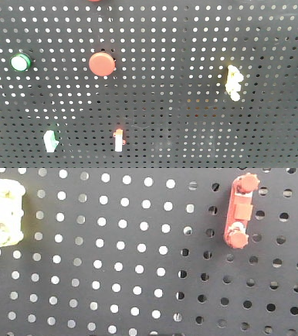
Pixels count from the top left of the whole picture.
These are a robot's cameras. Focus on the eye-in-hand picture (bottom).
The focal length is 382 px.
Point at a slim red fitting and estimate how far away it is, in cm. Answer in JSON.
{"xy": [240, 210], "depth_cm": 25.4}
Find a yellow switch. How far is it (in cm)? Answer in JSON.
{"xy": [4, 211], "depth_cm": 27.4}
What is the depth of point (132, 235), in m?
0.286
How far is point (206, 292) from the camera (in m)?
0.284
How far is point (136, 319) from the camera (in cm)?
28.9
